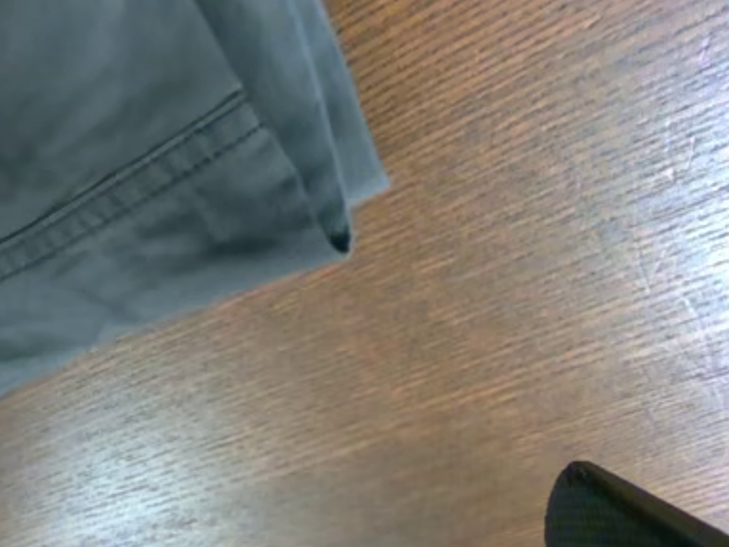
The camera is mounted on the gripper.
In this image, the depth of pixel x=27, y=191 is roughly 15.2 centimeters.
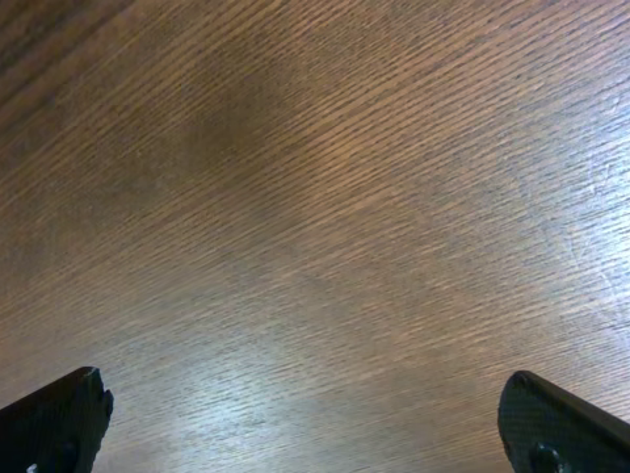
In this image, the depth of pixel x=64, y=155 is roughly 18.6 centimeters.
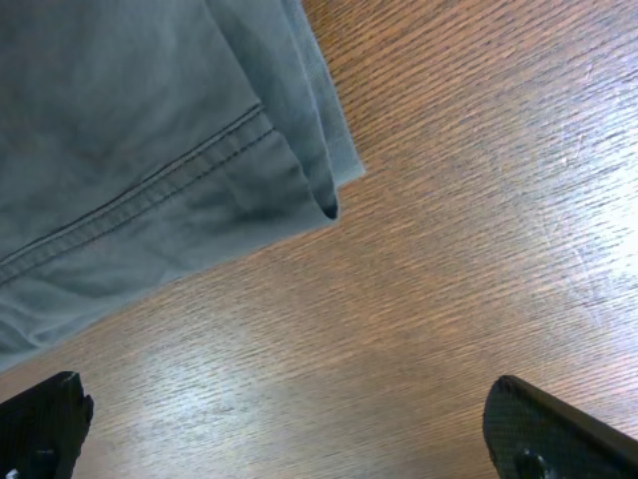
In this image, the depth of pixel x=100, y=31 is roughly 13.9 centimeters.
